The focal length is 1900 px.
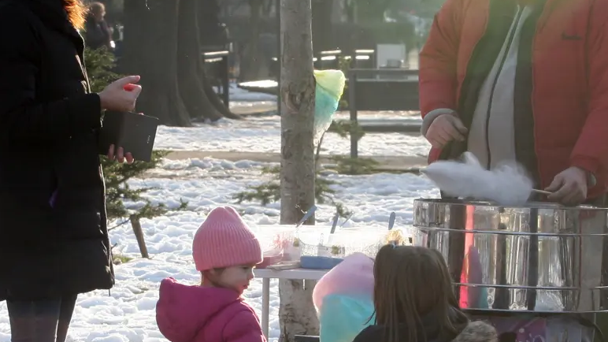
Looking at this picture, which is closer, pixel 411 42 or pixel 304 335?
pixel 304 335

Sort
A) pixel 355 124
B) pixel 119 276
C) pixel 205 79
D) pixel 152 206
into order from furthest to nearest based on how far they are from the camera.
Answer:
pixel 205 79 → pixel 355 124 → pixel 152 206 → pixel 119 276

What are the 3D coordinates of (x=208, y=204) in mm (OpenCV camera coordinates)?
(-834, 291, 16558)

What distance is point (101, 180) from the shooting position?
5.92 metres

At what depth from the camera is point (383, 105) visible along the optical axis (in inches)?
1138

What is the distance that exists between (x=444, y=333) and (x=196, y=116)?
23120 mm

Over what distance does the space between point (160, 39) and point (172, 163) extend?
5066 millimetres

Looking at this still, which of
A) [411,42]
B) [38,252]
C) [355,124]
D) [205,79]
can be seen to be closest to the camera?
[38,252]

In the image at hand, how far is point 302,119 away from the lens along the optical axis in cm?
1028

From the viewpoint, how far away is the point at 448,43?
21.5 feet

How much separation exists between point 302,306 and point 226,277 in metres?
1.22

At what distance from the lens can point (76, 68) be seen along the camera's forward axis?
5822 mm

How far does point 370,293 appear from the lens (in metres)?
6.14

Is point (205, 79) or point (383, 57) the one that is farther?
point (383, 57)

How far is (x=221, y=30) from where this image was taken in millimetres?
39760

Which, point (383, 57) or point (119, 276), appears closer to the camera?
point (119, 276)

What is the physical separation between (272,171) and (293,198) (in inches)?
371

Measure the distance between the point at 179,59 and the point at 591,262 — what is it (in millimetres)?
22515

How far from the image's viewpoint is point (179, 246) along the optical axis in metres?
13.6

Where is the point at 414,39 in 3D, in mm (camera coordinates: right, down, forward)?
(3520, -4201, 61087)

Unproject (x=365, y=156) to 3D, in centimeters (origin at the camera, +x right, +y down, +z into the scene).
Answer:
(72, -17, 2225)

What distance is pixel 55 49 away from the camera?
5709 millimetres

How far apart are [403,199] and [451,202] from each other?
1077 cm
